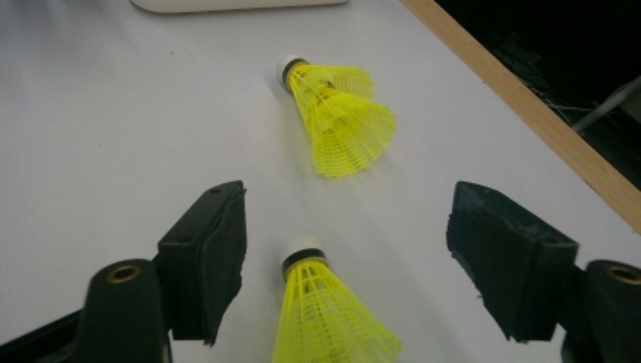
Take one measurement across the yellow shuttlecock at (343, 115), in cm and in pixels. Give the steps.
Real size ≈ 8.1 cm
Edges: (324, 66), (364, 167)
Size in pixels = √((364 - 324)² + (167 - 66)²) = 109 px
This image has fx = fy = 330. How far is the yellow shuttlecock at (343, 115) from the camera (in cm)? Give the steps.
Depth = focal length · real size / size in pixels = 330 · 8.1 / 109 = 24.5 cm
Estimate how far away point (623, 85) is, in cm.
126.4
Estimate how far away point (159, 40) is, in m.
0.278
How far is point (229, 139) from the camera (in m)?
0.242
